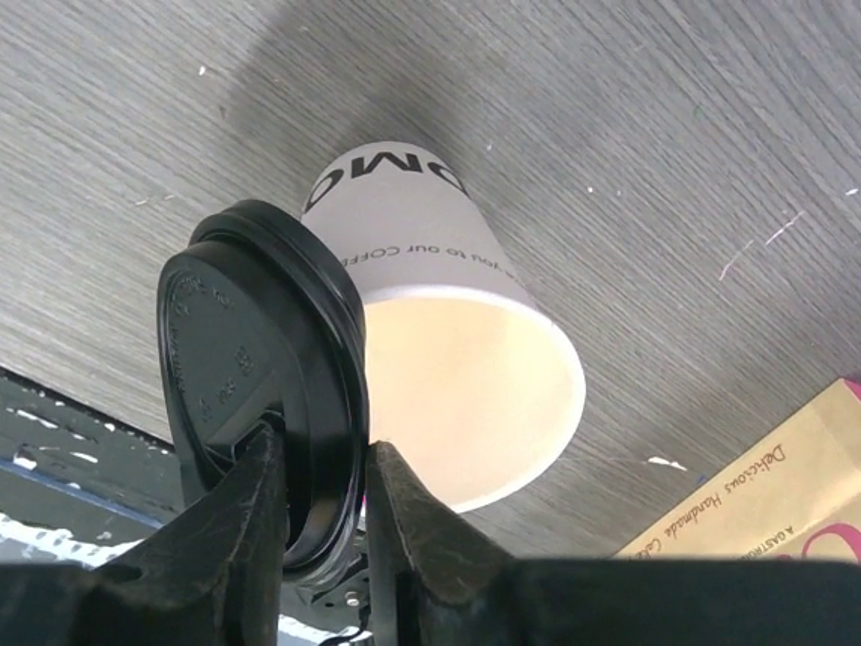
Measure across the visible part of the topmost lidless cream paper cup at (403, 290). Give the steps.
Real size ~ 12.2 cm
Edge pixels: (323, 172), (533, 480)
Size in the image = sqrt((533 - 323)**2 + (480 - 172)**2) = 373 px
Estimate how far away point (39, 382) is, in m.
0.31
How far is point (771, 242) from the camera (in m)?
0.27
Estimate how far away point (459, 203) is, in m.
0.20
